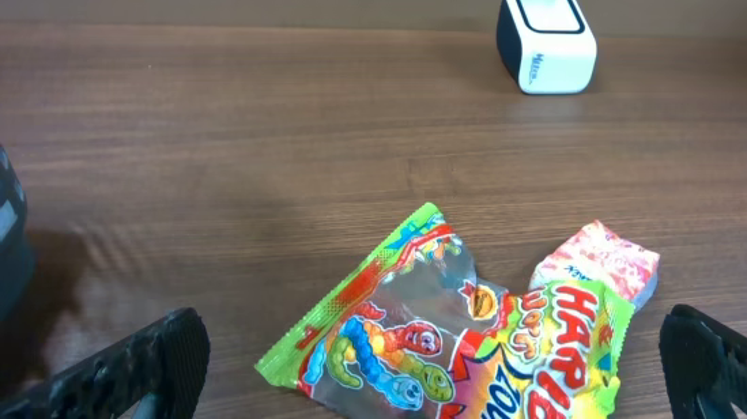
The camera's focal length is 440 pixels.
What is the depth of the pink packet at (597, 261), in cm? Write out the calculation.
Real span ≈ 6.5 cm
Edges: (554, 251), (657, 275)
Apparent span = √((657 − 554)² + (275 − 251)²) = 106 px
Depth = focal length × real span / apparent span = 440 × 6.5 / 106 = 27.0 cm
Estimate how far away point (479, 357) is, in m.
0.20
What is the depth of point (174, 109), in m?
0.41
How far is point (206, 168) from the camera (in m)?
0.35
